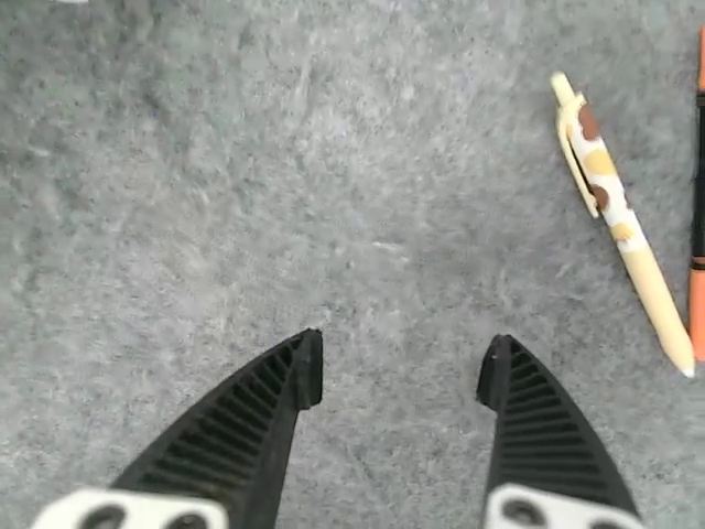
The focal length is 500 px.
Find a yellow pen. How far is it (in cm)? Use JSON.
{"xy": [588, 159], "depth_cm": 19.6}
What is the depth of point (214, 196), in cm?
18.7
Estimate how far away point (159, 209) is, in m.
0.185
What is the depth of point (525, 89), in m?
0.197
